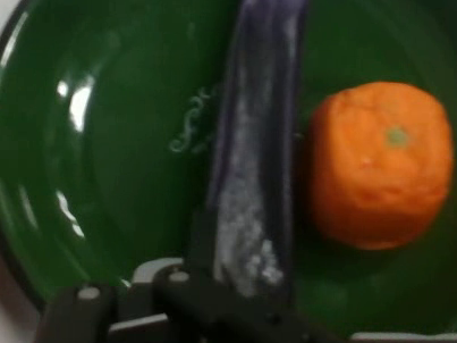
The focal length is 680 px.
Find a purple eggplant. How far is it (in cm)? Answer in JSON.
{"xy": [250, 184], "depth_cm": 25.4}
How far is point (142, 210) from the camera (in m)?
0.280
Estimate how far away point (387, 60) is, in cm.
31.3
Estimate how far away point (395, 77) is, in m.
0.310
